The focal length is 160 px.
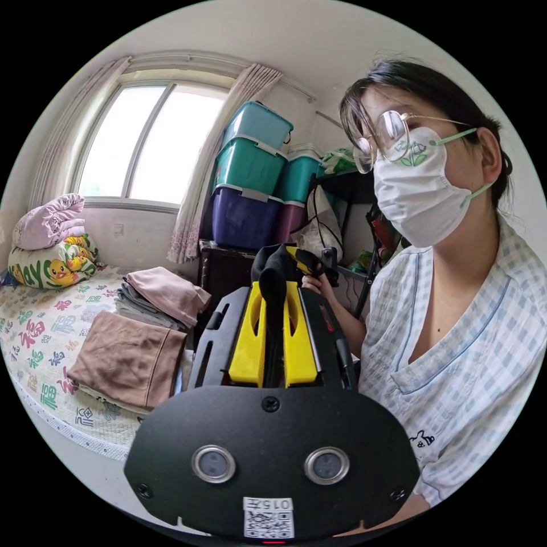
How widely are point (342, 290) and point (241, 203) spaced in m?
1.151

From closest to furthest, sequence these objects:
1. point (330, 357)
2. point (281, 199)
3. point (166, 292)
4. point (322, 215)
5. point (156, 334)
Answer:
1. point (330, 357)
2. point (156, 334)
3. point (166, 292)
4. point (322, 215)
5. point (281, 199)

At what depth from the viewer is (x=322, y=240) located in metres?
0.982

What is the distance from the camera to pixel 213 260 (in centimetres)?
106.7

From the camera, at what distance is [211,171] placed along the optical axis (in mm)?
1243

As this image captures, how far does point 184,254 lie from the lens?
142.6 centimetres

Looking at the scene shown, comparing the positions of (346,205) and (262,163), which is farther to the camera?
(346,205)

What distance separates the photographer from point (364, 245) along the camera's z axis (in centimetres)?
126.8

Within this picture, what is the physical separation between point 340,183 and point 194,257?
142.4 centimetres

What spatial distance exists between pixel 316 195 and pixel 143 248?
5.761 feet

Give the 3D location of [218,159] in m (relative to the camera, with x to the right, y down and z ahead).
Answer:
(-0.522, -1.109, 1.195)

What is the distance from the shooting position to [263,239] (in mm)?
1238

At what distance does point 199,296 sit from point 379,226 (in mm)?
1081

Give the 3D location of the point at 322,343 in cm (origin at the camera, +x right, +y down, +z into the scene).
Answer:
(2.4, 3.2, 7.4)

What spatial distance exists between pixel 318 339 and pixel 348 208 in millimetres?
1667

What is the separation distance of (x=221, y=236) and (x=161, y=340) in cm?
79.2

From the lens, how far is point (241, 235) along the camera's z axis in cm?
115.2

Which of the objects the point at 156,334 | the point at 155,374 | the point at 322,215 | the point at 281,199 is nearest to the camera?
the point at 155,374

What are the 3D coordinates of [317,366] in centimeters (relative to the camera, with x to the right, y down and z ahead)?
(1.9, 3.9, 6.5)

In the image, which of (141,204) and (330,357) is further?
(141,204)

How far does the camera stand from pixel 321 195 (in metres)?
1.018

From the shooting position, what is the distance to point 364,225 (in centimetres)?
125.9

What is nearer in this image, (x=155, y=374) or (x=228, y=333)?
(x=228, y=333)
